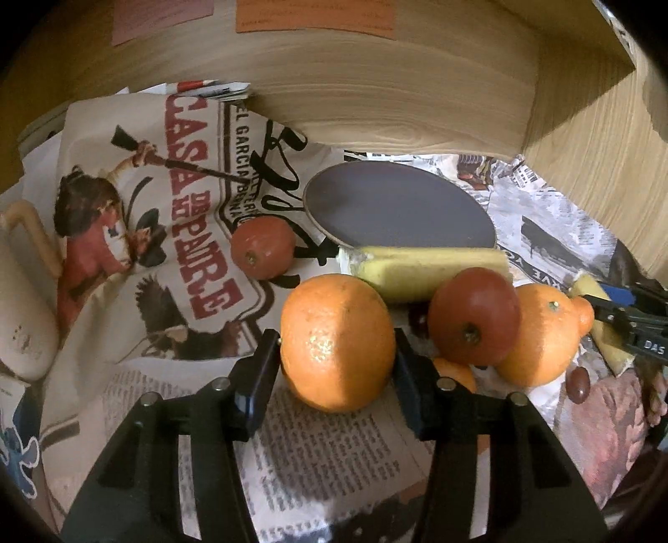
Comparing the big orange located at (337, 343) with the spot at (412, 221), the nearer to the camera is the big orange located at (337, 343).
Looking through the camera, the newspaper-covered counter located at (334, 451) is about 3.8 in away.
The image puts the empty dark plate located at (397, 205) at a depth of 10.2 in.
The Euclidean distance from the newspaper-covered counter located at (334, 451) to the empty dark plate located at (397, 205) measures 9.1 in.
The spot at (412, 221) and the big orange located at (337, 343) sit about 7.2 in from each other.
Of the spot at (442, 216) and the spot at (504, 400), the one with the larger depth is the spot at (442, 216).
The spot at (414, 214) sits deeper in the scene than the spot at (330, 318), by 6.2 in.
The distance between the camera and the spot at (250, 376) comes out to 3.1 in.
